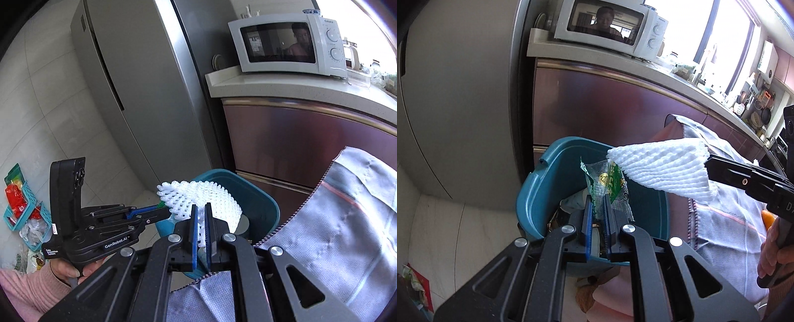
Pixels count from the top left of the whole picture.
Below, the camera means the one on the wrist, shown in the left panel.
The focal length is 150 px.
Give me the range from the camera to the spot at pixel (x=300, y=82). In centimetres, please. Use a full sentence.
Along the camera's viewing axis, the spot at pixel (x=300, y=82) is 29.9 centimetres out.
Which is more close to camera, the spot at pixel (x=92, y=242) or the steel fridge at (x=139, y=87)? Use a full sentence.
Out of the spot at pixel (x=92, y=242) and the steel fridge at (x=139, y=87), closest to the camera is the spot at pixel (x=92, y=242).
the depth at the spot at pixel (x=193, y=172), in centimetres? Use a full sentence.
The camera sees the spot at pixel (x=193, y=172) at a depth of 70.3 centimetres.
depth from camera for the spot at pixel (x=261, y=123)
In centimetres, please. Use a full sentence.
The spot at pixel (x=261, y=123) lies at roughly 44.0 centimetres from the camera.
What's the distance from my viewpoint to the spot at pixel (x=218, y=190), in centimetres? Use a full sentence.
The spot at pixel (x=218, y=190) has a depth from the camera of 20.0 centimetres.
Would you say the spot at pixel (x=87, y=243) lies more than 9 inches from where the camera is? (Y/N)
N
